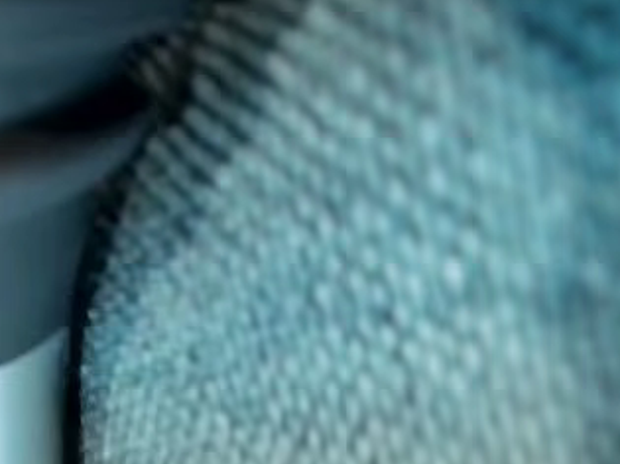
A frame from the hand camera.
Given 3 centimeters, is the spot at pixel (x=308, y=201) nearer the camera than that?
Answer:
No.
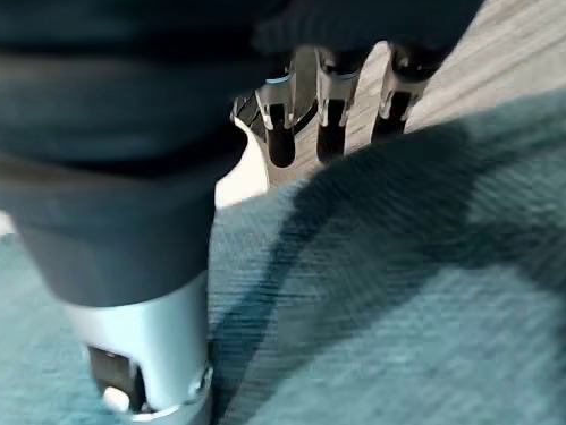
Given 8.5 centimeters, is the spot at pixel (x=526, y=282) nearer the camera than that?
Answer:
Yes.
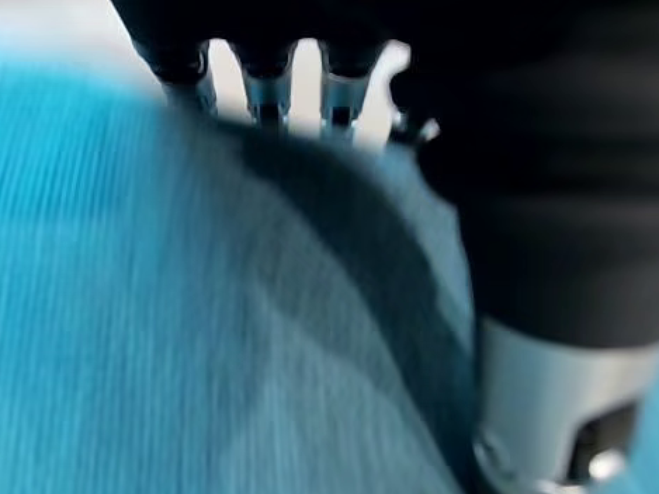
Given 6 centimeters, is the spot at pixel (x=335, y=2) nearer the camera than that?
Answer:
No.
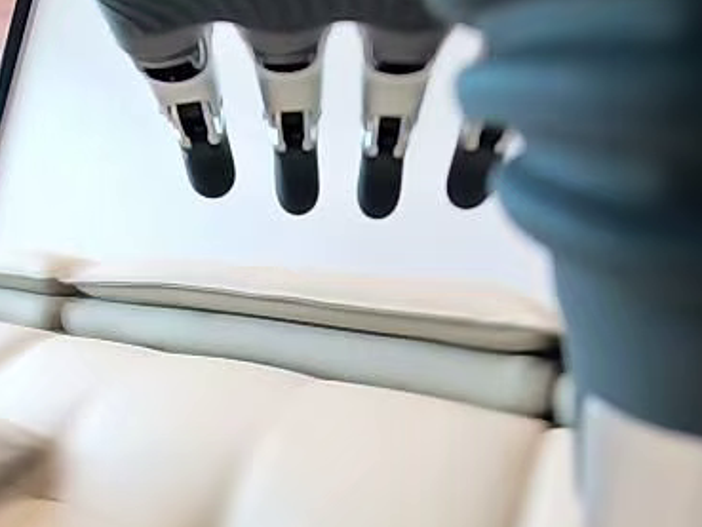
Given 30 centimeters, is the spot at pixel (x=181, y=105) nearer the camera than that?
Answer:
Yes.
